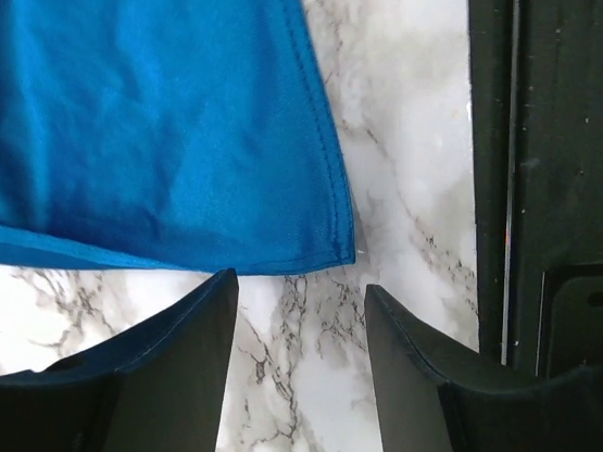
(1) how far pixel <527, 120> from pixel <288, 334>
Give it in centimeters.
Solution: 13.0 centimeters
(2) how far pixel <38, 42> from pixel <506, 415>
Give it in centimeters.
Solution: 19.4 centimeters
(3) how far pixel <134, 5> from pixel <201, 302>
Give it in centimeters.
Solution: 11.0 centimeters
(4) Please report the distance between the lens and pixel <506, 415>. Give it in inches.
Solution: 1.8 inches
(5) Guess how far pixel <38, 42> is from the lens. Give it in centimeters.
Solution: 16.5 centimeters
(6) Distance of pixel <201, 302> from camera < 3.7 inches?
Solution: No
